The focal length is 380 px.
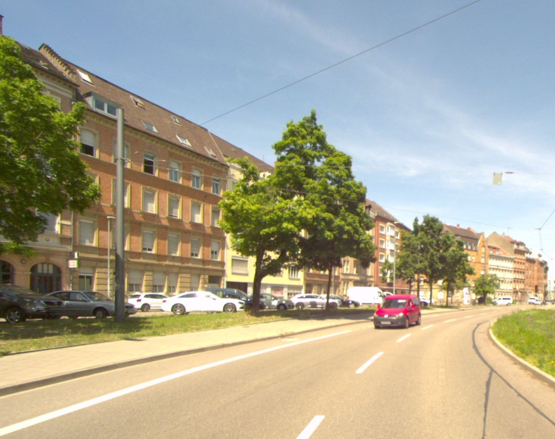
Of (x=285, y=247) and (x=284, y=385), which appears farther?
(x=285, y=247)

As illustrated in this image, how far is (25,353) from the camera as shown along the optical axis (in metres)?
11.4

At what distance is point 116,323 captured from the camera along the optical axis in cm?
1777

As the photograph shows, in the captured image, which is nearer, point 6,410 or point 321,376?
point 6,410

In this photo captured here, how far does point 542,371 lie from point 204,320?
16621 mm

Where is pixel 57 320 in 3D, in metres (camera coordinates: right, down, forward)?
(-8.92, 4.46, 18.96)

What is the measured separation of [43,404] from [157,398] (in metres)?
1.65

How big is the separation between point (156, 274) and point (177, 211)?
20.0 feet

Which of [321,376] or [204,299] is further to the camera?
[204,299]

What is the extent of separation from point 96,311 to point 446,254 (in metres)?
35.8

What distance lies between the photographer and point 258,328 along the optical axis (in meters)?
18.5

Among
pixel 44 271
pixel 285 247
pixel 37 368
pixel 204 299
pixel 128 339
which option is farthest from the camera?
pixel 44 271

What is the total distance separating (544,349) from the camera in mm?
8635

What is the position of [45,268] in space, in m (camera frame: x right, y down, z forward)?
(-15.12, 3.77, 31.60)

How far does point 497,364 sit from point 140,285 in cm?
3295

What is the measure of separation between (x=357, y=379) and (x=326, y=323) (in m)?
14.4

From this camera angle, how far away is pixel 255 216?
21144 mm

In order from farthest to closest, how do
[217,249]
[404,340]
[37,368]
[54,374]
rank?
[217,249] > [404,340] > [37,368] > [54,374]

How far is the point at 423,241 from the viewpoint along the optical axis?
39.6m

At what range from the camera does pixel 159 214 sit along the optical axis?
1519 inches

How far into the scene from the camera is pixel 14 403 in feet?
23.4

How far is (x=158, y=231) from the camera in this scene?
3805cm

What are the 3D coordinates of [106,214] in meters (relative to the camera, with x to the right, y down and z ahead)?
(-12.35, 0.02, 35.03)
